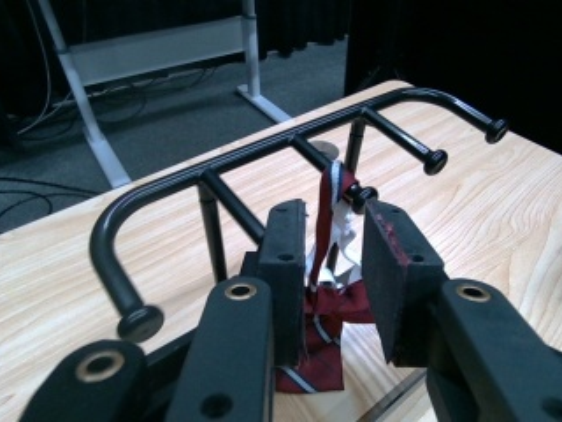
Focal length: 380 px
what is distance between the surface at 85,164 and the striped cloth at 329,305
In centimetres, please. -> Around 154.6 cm, point to point.
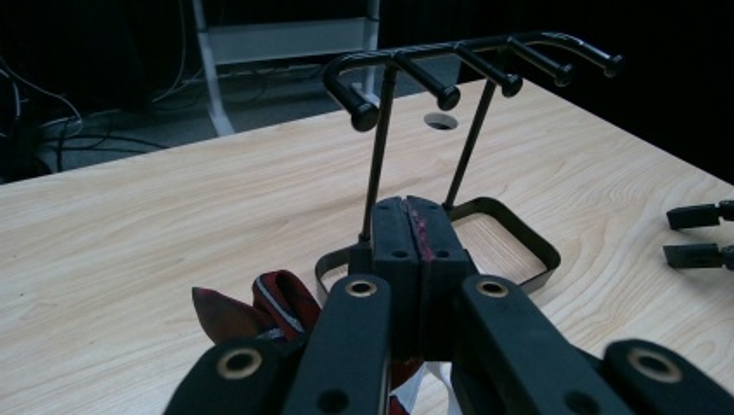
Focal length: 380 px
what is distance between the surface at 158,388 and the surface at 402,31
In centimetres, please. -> Around 235.2 cm, point to point.
